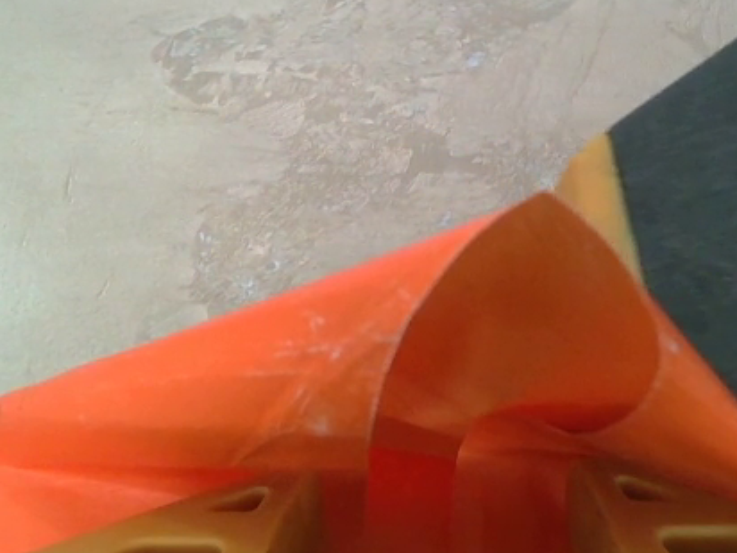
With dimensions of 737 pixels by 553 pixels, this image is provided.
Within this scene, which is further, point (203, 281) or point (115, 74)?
point (115, 74)

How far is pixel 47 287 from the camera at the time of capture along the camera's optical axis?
0.30 metres

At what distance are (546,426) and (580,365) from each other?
0.01 meters

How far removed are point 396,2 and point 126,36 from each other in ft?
0.51

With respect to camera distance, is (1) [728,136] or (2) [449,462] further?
(2) [449,462]

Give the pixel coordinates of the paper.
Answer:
(190, 405)

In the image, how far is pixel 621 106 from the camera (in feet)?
1.18

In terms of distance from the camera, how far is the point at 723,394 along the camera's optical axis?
0.06m

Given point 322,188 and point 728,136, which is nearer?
point 728,136

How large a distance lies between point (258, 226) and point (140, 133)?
8.8 centimetres

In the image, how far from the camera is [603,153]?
8.0 centimetres

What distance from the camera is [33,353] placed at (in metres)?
0.28

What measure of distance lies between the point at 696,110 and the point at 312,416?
2.17 inches

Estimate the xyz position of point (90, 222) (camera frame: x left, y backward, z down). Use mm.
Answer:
(124, -322, -24)

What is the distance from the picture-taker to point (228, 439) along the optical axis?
8.2 centimetres

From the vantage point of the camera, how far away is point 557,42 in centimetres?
39.1

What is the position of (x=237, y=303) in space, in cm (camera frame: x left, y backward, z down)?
(5.4, -29.6, 1.1)

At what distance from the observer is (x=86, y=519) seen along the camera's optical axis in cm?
9.0
